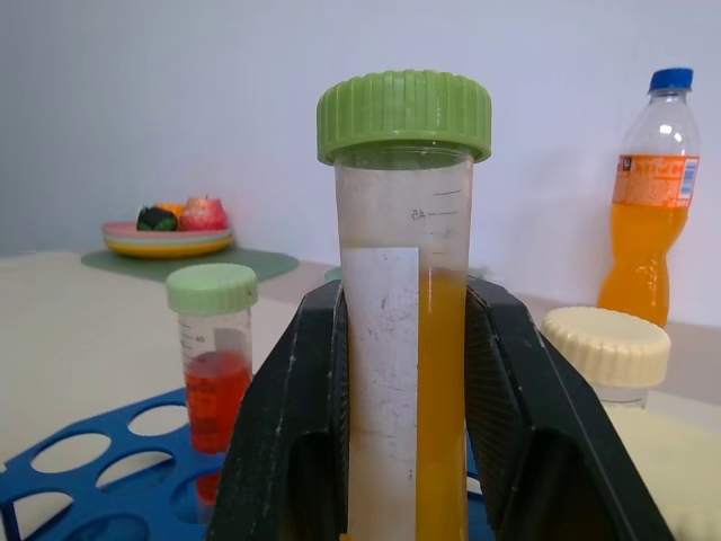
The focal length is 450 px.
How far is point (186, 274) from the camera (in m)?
0.177
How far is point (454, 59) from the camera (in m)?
0.538
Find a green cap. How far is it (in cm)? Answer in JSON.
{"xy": [411, 106], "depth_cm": 7.1}
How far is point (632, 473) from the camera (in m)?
0.056
